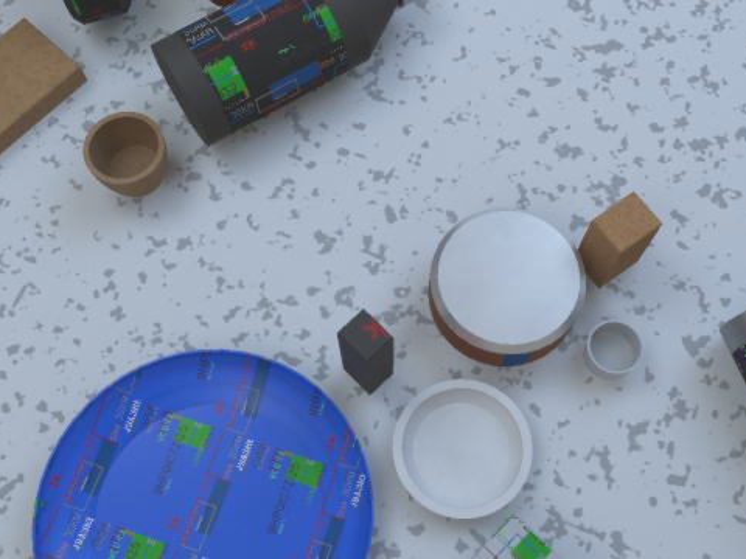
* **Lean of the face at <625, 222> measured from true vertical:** 90°
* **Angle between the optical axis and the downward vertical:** 20°
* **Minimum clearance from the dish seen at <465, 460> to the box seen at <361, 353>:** 1.9 cm
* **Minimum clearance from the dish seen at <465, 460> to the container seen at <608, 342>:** 4.7 cm
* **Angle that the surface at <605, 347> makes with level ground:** 0°
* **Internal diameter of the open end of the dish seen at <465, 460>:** 6.4 cm
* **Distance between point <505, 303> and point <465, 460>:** 8.7 cm
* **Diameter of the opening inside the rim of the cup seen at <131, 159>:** 3.9 cm
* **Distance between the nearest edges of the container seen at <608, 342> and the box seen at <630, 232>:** 2.4 cm
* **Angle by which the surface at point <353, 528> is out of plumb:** 60°
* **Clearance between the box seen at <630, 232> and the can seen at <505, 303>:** 0.6 cm
